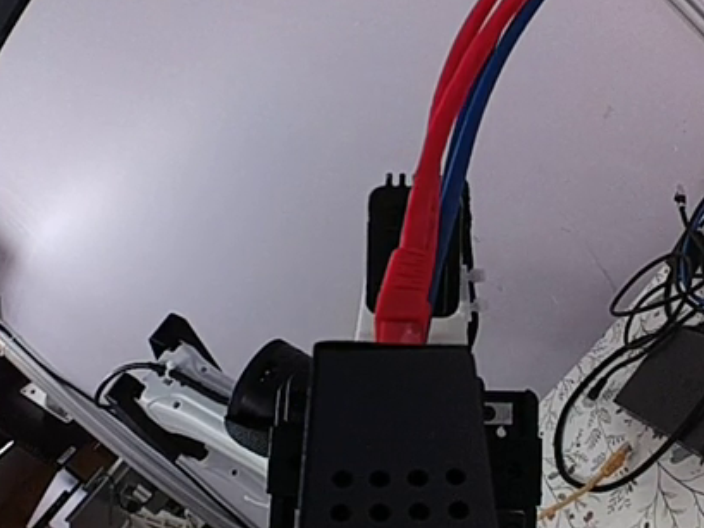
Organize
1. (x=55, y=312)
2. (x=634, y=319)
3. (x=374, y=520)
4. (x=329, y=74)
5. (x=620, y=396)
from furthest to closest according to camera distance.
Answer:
(x=55, y=312), (x=329, y=74), (x=634, y=319), (x=620, y=396), (x=374, y=520)

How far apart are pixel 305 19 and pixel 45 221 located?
1.579ft

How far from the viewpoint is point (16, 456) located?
4870mm

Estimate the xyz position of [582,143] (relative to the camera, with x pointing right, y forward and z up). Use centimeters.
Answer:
(30.0, 71.5, 15.9)

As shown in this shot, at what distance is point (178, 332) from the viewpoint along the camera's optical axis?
45.1cm

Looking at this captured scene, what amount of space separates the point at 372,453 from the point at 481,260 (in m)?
0.703

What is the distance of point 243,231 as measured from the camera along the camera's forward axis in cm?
78.1

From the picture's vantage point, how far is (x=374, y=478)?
7.7 cm

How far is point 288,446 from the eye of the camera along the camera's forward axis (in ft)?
0.677

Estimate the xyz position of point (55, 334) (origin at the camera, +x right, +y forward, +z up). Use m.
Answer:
(-0.470, 0.847, -0.109)

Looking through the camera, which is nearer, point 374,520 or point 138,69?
point 374,520

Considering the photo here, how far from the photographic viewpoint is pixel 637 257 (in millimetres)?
737

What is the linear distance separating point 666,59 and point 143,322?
2.706 feet

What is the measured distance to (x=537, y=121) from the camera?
71.6 centimetres

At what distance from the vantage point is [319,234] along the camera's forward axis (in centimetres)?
77.2

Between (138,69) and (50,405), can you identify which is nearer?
(138,69)

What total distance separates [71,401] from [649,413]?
2.693ft

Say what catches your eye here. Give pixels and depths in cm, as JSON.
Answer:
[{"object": "red plug", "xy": [407, 300], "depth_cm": 11.0}]
